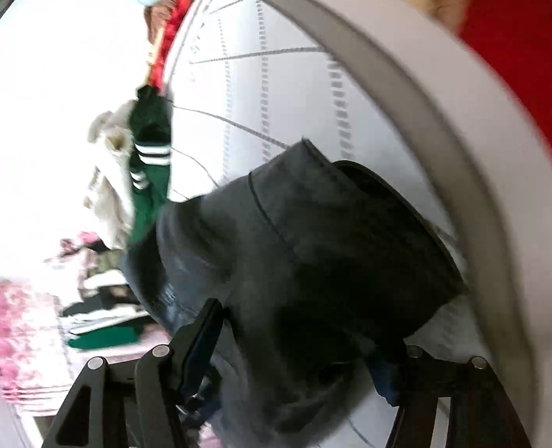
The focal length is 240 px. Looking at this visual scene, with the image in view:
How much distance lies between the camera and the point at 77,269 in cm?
146.4

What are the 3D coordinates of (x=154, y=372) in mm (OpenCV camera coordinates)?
(-41, 48, 62)

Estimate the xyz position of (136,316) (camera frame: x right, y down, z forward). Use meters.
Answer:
(-1.126, 0.719, 1.600)

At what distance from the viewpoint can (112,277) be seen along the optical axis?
1.58 meters

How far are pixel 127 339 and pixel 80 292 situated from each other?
548mm

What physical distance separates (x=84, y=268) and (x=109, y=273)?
0.25 metres

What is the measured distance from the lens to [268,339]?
0.336ft

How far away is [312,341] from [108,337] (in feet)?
6.84

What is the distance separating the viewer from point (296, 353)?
3.96 inches

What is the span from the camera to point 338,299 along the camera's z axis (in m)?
0.10

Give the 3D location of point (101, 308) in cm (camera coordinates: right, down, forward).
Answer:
(-139.1, 64.3, 145.5)

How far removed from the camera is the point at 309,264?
10.0 cm

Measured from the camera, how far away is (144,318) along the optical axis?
169.9cm

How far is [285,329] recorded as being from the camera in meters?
0.10

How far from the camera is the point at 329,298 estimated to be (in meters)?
0.10

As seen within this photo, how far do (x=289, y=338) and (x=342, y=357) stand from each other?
0.03 m

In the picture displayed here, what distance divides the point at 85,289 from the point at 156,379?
2.09 meters
